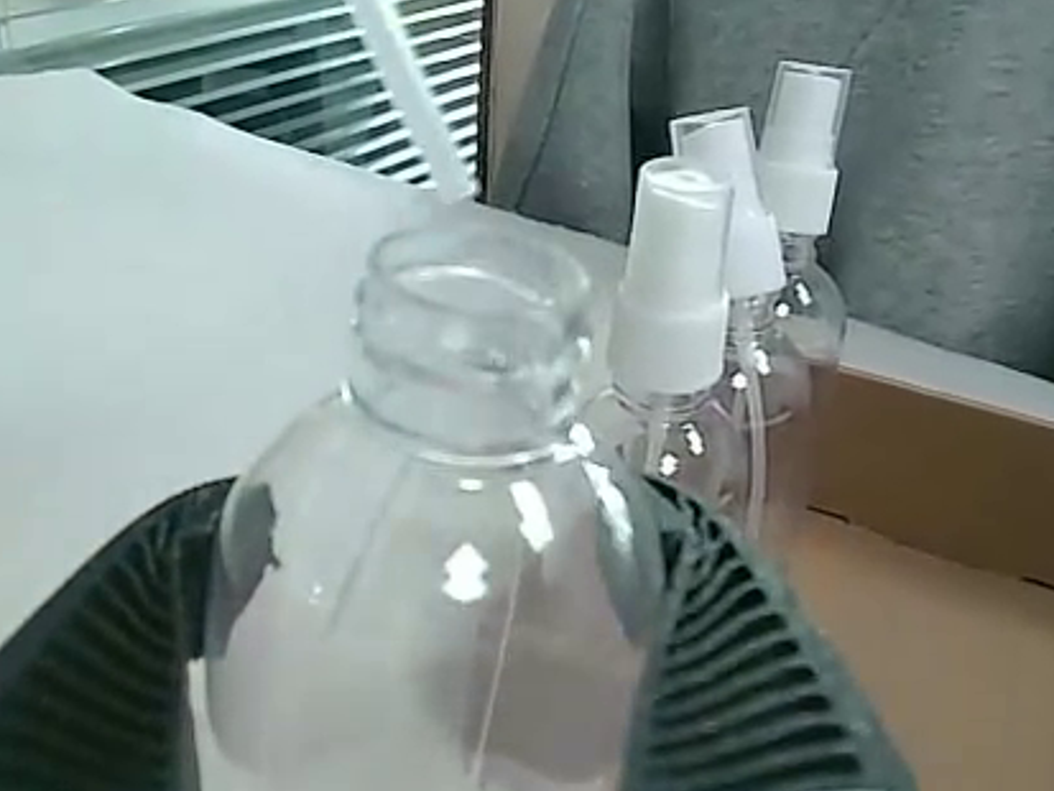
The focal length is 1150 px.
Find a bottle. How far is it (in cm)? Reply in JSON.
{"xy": [440, 575], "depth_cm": 11.3}
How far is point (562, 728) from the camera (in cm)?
12.1
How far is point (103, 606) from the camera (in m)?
0.106
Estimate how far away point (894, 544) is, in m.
0.363
